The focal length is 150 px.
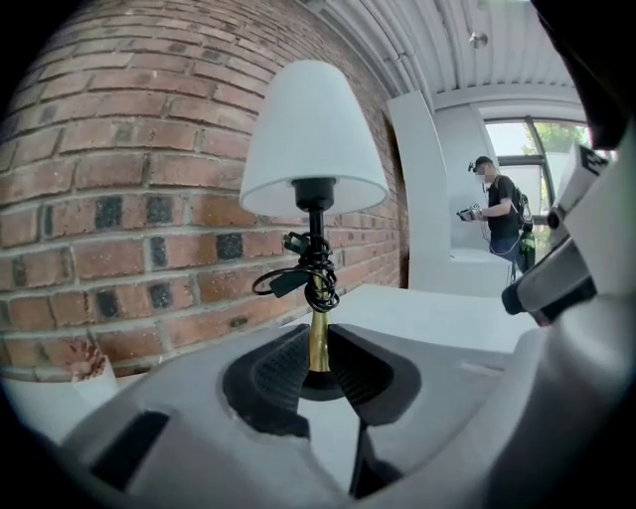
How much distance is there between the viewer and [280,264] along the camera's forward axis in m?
0.289

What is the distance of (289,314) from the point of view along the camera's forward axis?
306 mm

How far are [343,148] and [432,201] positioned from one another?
3.058ft

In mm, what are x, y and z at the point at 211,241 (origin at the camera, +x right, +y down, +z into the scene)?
(-162, -19, 198)

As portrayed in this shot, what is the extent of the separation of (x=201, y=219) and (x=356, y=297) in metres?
0.411

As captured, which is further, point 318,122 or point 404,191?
point 404,191

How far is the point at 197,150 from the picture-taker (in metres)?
0.166

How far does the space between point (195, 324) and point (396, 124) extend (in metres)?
1.362

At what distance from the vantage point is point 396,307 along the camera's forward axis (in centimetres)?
33.8

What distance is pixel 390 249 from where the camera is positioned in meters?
0.774

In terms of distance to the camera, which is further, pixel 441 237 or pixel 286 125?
pixel 441 237

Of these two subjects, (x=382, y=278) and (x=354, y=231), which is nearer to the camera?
(x=354, y=231)

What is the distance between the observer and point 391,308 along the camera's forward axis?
0.337 metres

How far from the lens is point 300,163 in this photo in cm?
10.1

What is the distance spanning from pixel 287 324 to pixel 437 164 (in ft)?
3.581

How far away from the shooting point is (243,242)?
0.773 ft

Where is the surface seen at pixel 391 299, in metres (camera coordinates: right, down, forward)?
(0.199, 0.128, 0.384)
